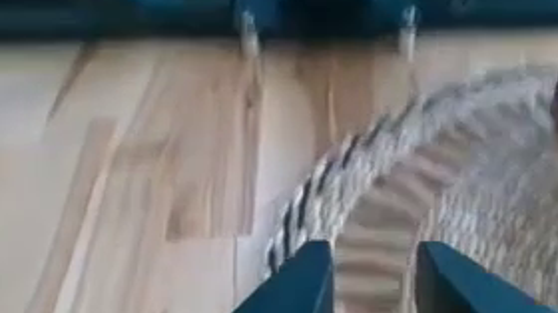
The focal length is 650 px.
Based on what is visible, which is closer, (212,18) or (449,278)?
(449,278)

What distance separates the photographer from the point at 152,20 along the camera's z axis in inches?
17.69

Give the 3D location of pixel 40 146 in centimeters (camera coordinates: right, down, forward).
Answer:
(-13.6, -0.6, 38.3)

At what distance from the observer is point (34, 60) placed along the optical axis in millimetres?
447

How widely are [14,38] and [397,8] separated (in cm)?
26.6

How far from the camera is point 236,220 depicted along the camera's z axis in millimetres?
331

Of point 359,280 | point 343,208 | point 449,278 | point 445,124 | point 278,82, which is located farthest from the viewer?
point 278,82

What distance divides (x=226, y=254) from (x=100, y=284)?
0.195 feet

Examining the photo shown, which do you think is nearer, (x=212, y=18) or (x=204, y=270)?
(x=204, y=270)

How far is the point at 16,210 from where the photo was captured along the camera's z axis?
346 mm

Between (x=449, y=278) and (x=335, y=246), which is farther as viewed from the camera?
(x=335, y=246)

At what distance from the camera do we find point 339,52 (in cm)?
43.4

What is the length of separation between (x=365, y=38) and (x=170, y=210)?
19.1 centimetres

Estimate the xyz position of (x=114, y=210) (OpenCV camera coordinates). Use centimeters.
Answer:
(-8.4, 2.8, 34.1)

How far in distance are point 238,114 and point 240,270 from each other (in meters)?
0.116

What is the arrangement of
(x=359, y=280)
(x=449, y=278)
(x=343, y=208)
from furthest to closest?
1. (x=343, y=208)
2. (x=359, y=280)
3. (x=449, y=278)

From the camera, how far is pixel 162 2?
1.468ft

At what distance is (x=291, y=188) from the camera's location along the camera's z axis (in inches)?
13.54

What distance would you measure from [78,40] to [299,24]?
15.6cm

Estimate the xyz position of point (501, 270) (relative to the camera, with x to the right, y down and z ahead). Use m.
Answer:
(0.103, 0.052, 0.291)

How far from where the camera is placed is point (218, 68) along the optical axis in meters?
0.429

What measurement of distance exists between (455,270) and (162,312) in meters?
0.223

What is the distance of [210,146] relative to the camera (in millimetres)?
374
